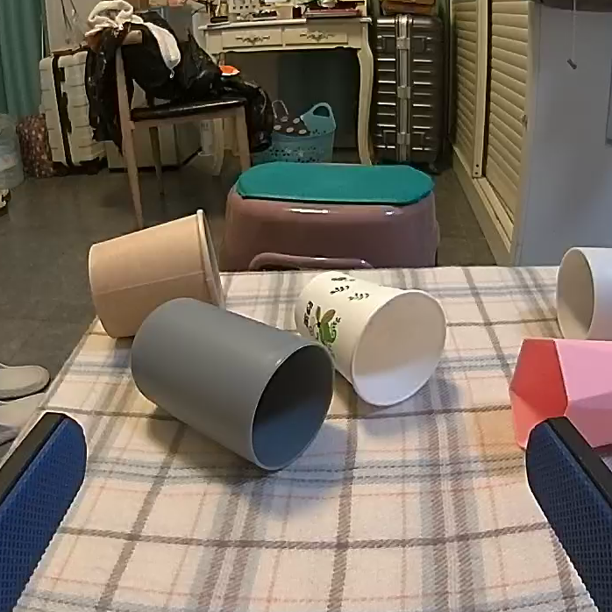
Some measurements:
Query: Which direction, right or left, must x grow across the image so that the tan cup at (156, 265) gets a smaller x than the grey cup at (248, 384)?
Result: Right
Query: If a spotlight sweeping sideways lit the tan cup at (156, 265) first and then the grey cup at (248, 384), which way was it moving, left or right?
Result: Right
